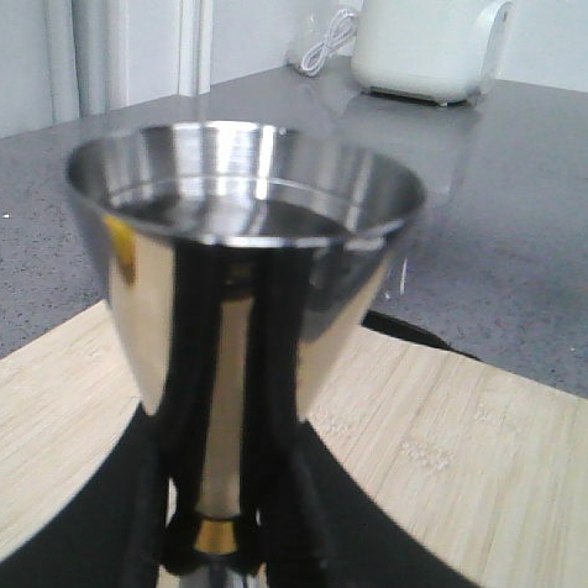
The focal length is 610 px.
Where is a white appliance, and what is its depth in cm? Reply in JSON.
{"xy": [430, 50], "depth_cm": 88.5}
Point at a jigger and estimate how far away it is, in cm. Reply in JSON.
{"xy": [224, 190], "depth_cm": 10.0}
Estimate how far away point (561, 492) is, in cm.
24.4
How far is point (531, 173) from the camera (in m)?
0.671
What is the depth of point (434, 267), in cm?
45.0
